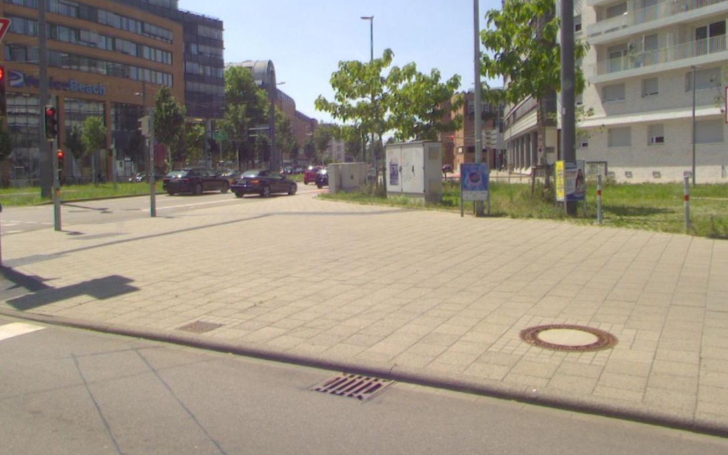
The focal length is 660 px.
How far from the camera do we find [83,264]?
10.3 metres

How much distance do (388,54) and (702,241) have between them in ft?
58.7

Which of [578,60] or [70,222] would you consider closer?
[578,60]

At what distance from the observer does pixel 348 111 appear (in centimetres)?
2789

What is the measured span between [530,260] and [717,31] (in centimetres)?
4211

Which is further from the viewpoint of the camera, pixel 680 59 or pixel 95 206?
pixel 680 59

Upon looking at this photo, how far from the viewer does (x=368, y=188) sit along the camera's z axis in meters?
27.8

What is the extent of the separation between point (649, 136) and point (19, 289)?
44.9 metres

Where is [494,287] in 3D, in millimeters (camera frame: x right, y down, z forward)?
(1479, 655, 7680)

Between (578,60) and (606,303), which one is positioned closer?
(606,303)

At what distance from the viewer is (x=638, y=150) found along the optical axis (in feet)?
153

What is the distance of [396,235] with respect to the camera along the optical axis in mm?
12723

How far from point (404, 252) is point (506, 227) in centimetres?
381

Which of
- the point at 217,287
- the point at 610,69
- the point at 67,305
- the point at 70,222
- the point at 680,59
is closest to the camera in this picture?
the point at 67,305

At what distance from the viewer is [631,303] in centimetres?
683

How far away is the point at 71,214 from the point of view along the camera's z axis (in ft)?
74.1

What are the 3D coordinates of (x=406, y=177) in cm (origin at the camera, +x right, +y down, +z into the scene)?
(131, -150, 2052)

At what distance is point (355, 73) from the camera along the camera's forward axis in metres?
26.2

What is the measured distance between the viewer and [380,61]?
27.5m

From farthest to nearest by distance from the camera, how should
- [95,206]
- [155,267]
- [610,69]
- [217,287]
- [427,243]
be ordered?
[610,69] → [95,206] → [427,243] → [155,267] → [217,287]

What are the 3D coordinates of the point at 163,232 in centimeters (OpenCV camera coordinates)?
(-464, 12, 1487)

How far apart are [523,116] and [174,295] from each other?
63.7 metres

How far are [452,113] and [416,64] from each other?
9.75 meters
